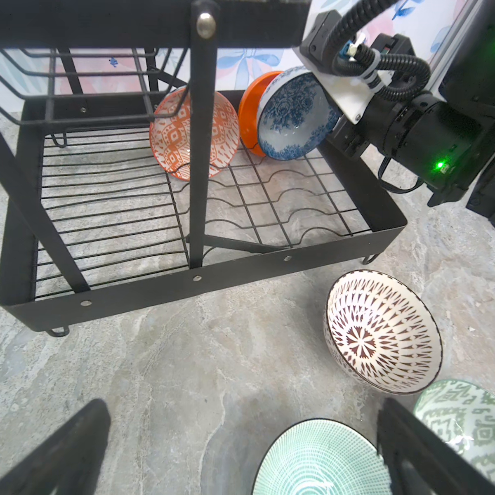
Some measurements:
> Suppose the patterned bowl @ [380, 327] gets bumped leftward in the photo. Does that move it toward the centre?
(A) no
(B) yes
(B) yes
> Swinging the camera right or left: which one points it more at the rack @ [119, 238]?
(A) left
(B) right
(A) left
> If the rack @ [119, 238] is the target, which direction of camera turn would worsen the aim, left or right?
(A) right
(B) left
(A) right
